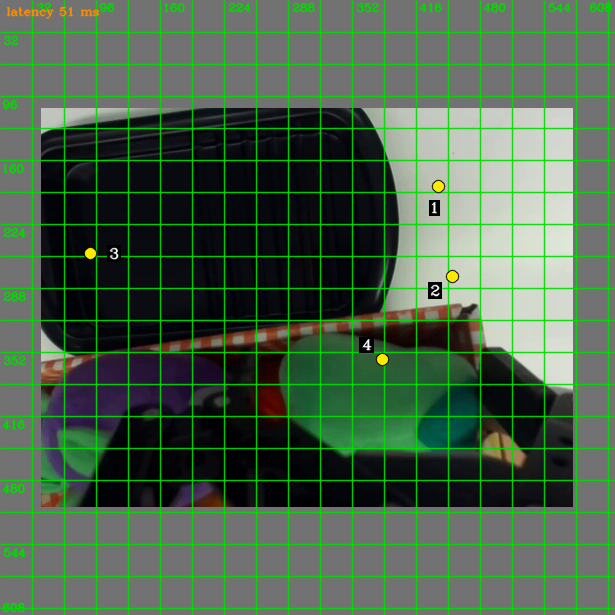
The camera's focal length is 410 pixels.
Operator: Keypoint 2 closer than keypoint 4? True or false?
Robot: False.
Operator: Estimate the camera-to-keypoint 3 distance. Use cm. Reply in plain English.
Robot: Roughly 29.8 centimetres.
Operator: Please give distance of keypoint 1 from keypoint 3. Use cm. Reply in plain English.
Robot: It's about 25.4 centimetres.
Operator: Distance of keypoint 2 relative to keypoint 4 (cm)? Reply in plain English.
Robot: My estimate is 14.2 centimetres.
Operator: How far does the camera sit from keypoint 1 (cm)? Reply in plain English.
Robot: 27.7 centimetres.
